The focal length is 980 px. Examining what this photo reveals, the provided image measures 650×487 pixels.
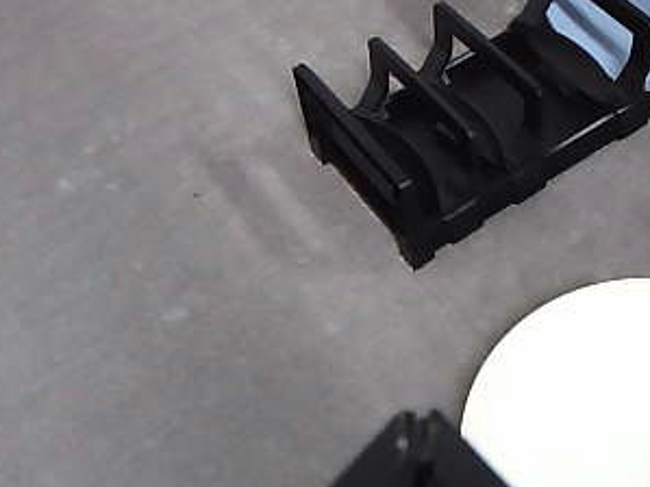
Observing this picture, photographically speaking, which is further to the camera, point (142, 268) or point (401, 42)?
point (401, 42)

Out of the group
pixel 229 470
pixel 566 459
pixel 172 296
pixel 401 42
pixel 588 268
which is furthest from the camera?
pixel 401 42

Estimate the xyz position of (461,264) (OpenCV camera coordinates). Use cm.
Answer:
(8.2, 1.2, 58.9)

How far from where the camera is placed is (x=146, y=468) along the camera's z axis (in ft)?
1.781

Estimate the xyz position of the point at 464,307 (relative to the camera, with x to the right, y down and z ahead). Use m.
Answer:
(0.081, 0.038, 0.571)

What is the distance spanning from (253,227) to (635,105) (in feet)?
0.833

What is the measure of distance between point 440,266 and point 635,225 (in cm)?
12.2

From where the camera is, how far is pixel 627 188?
0.601m

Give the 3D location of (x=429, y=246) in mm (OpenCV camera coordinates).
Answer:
(62, 2, 585)

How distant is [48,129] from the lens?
2.331 feet

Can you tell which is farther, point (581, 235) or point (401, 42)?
point (401, 42)

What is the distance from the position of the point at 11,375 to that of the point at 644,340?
36.1cm

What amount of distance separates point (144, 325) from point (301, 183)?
0.135 meters

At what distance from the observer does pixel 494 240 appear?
0.596m

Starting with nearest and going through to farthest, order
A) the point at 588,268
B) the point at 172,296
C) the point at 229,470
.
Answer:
1. the point at 229,470
2. the point at 588,268
3. the point at 172,296

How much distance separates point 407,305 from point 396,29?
0.240 m

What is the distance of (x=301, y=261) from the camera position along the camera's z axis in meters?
0.609

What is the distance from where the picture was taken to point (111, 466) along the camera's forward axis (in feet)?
1.795

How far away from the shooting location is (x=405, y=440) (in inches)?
4.70

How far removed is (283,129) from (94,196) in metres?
0.132

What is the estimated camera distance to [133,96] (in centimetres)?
71.8

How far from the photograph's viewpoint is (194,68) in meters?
0.728

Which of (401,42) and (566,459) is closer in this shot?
(566,459)
